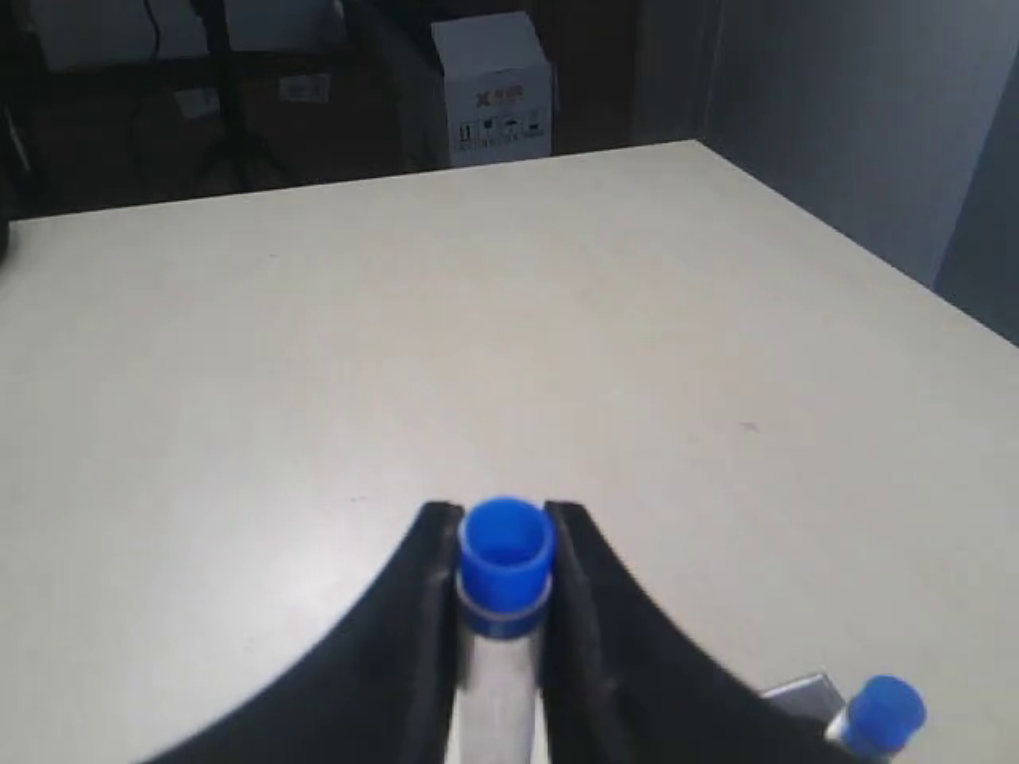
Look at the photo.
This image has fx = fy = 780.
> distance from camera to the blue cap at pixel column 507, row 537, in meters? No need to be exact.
0.11 meters
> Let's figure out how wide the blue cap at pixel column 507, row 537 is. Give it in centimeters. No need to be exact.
1 centimeter
